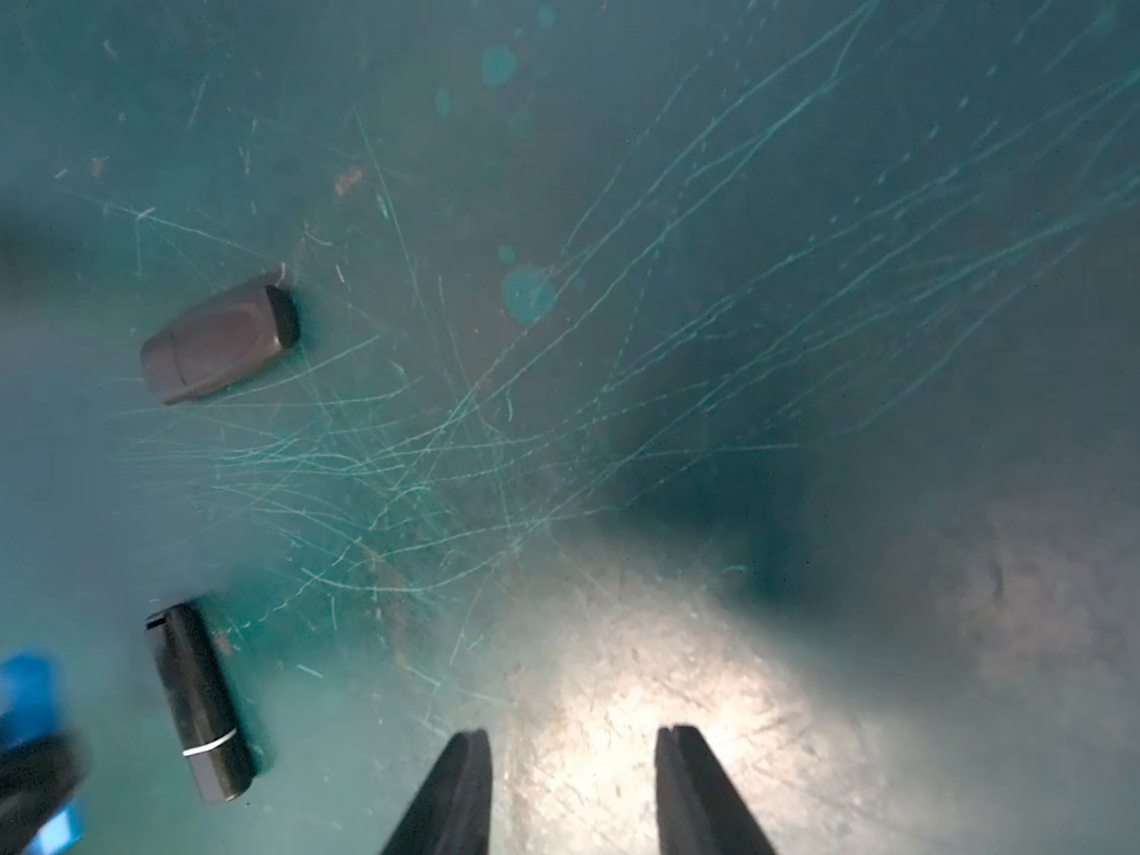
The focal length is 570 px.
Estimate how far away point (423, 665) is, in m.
0.15
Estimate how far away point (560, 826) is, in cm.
14.1
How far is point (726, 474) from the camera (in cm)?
11.8
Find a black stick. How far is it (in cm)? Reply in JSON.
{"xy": [200, 706], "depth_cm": 17.4}
